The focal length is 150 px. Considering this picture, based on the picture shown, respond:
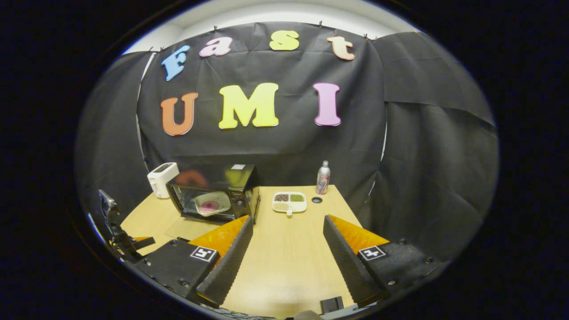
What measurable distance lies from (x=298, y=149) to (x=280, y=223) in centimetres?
48.5

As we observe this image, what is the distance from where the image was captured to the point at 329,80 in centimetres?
70.3

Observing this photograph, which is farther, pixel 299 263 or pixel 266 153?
pixel 266 153

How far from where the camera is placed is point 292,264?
31.8cm

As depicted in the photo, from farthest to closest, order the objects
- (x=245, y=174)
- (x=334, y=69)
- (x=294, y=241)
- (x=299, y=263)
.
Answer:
(x=334, y=69) > (x=245, y=174) > (x=294, y=241) > (x=299, y=263)

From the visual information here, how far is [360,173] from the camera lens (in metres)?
0.883

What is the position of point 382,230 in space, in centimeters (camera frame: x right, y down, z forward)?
(69.6, 54.7, 72.5)

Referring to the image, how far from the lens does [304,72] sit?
2.271 ft

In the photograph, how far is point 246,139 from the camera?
31.32 inches

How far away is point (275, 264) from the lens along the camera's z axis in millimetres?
318

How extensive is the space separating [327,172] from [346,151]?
10.45 inches

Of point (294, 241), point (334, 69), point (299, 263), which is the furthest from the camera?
point (334, 69)

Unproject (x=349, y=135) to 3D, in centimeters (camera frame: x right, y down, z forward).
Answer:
(39.7, -19.2, 80.4)

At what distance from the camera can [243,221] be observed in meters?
0.137

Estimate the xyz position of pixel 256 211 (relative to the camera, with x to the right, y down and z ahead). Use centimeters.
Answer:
(-12.2, 23.1, 56.0)

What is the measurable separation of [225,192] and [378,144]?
0.952 m

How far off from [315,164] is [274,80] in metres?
0.635

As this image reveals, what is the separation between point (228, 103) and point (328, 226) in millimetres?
852

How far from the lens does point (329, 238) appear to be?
0.118 meters

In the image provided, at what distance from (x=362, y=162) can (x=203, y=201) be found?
963mm

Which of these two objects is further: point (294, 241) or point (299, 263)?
point (294, 241)

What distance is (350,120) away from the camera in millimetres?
775

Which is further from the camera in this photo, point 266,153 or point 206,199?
point 266,153
